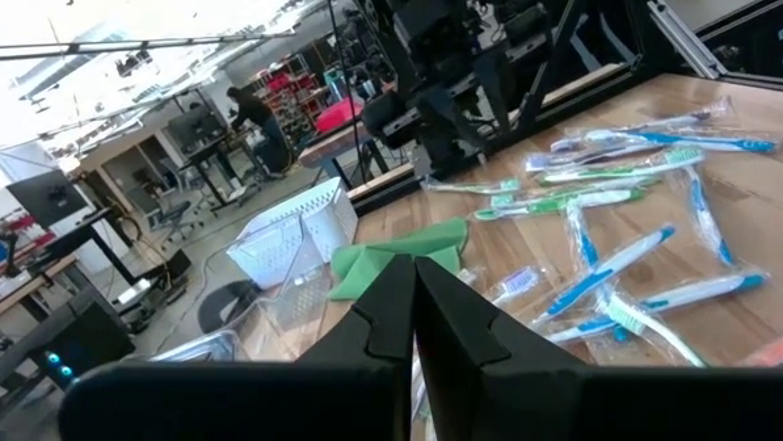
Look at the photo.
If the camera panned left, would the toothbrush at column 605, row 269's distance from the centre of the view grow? Yes.
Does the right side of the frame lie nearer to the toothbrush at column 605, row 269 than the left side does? Yes.
